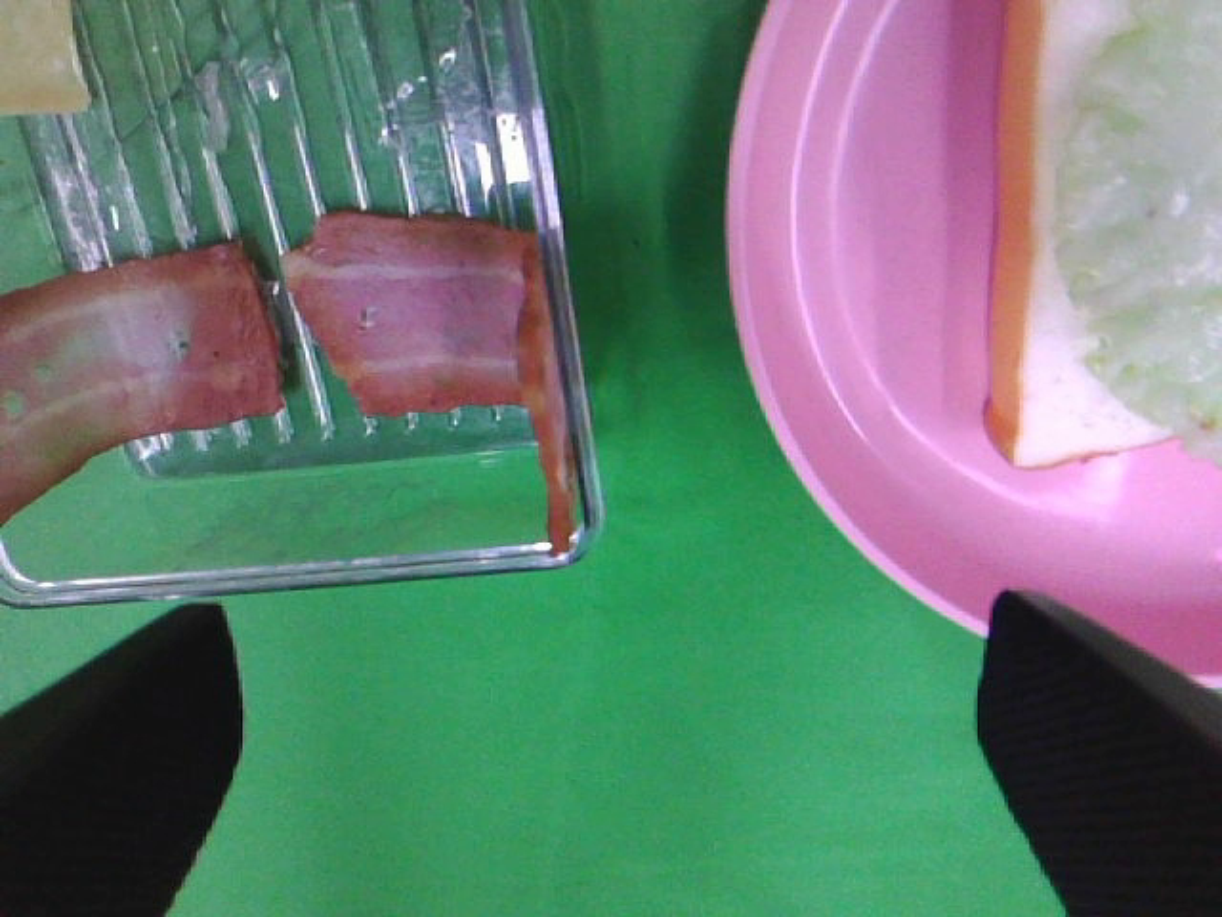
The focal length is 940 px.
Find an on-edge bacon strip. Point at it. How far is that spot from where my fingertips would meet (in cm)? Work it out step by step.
Where the fingertips would meet: at (606, 664), depth ≈ 12.1 cm
On-edge bacon strip: at (159, 344), depth ≈ 23.0 cm
Forward = object depth − fingertip depth = 23.0 − 12.1 = 10.9 cm
Right of the fingertips ≈ -10.8 cm
Down from the fingertips ≈ -4.9 cm
Straight-line distance = √(forward² + right² + down²) = √(10.9² + (-10.8)² + (-4.9)²) = 16.1 cm
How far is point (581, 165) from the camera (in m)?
0.212
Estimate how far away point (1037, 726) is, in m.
0.108
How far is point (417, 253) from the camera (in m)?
0.218
